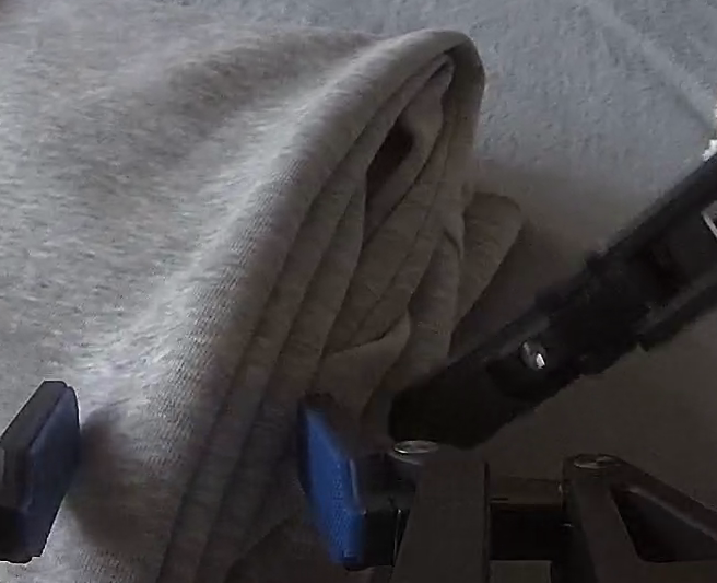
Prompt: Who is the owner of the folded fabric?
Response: The photo cannot show that.

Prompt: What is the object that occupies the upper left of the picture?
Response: It is a piece of folded, light grey fabric, possibly a garment.

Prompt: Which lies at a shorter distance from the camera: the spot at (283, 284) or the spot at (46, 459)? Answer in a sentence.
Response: The spot at (46, 459) is nearer.

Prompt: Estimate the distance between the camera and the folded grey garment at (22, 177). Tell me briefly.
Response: Depth: 20.2 centimeters.

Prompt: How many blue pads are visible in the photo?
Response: Two blue pads.

